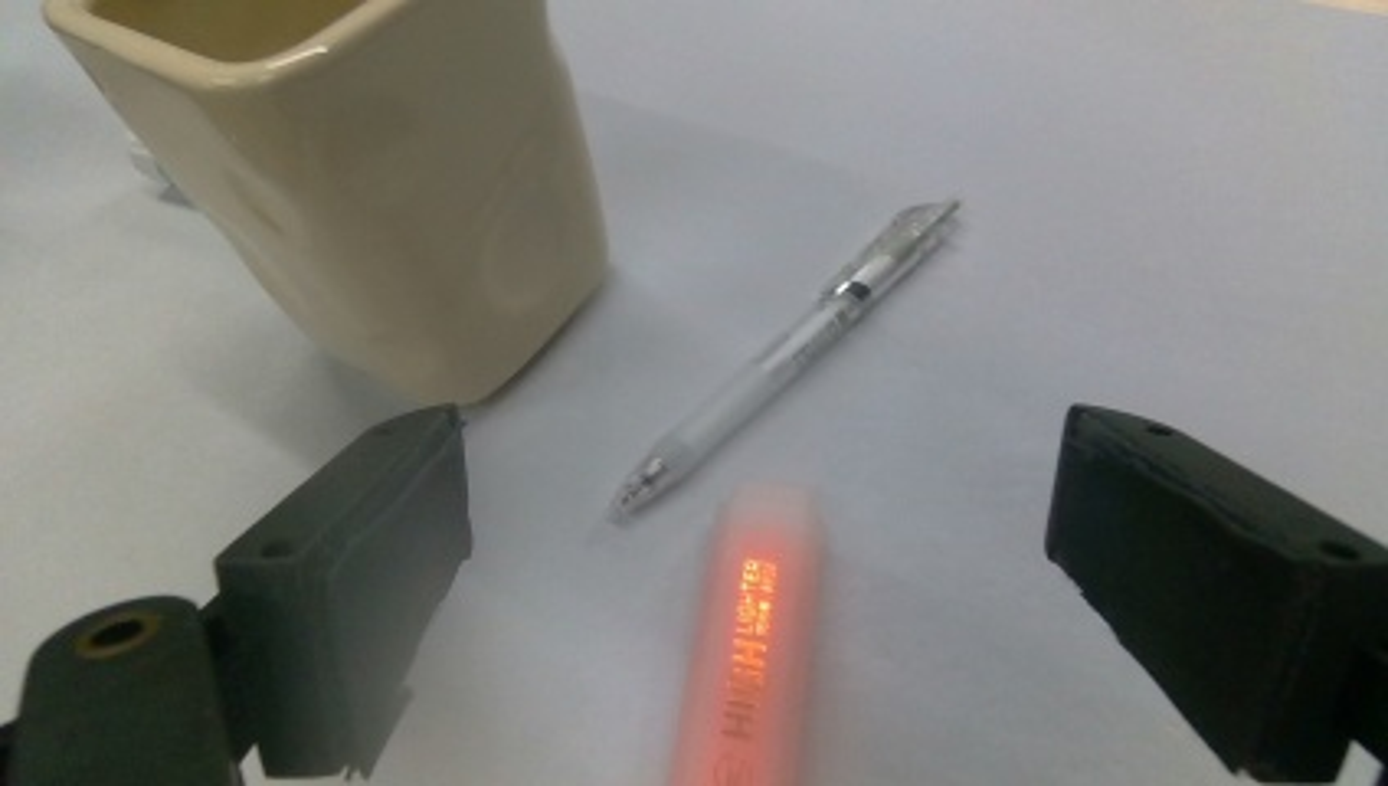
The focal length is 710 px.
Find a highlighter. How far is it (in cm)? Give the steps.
Location: (754, 643)
Endpoints: (698, 630), (811, 649)
Span in the image = sqrt((811 - 698)^2 + (649 - 630)^2) = 115 px
True span: about 2.4 cm
Depth = focal length * true span / span in the image = 710 * 2.4 / 115 = 14.8 cm
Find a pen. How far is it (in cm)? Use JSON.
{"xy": [895, 253], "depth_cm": 21.7}
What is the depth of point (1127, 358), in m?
0.195
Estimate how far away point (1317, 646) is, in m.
0.062
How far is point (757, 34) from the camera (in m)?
0.309
